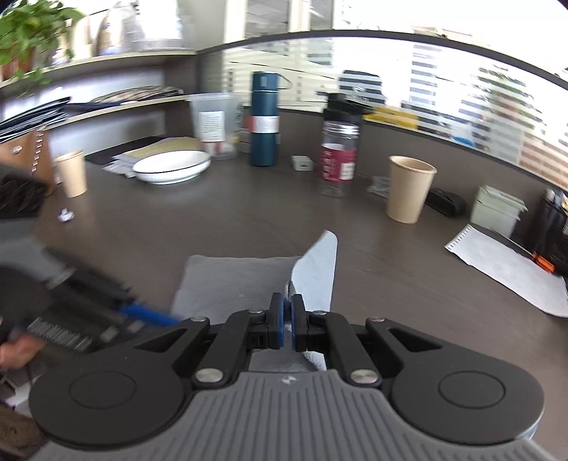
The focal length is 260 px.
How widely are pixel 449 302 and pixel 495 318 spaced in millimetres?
64

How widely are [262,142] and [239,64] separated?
1.249 ft

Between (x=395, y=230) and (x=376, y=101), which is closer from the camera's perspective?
(x=395, y=230)

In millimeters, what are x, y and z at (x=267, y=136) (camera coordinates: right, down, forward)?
(-44, -229, 581)

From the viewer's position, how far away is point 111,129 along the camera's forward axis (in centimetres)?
85.2

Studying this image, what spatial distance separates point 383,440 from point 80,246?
16.55 inches

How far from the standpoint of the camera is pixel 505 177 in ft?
1.254

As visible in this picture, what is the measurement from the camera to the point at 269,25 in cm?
83.7

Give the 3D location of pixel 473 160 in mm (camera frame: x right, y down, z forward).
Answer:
(375, -152, 419)

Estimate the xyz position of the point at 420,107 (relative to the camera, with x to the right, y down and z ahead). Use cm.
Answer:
(28.0, -26.8, 45.7)

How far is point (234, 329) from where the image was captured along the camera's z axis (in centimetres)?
8.1

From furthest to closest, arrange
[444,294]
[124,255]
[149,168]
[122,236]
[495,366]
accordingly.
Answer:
[149,168]
[122,236]
[124,255]
[444,294]
[495,366]

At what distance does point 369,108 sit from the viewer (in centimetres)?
44.4

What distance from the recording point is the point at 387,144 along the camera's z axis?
528mm

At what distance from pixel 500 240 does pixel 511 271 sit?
0.099 metres

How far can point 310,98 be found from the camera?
2.001 feet

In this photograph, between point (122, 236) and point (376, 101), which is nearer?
point (122, 236)

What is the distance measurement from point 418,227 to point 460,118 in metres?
0.263

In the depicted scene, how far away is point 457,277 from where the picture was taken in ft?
0.925

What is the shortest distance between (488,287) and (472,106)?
0.361 m

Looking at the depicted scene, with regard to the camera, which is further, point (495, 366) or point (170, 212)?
point (170, 212)

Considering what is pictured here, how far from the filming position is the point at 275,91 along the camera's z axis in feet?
1.752

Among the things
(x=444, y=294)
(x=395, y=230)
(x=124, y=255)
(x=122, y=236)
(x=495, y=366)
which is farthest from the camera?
(x=395, y=230)
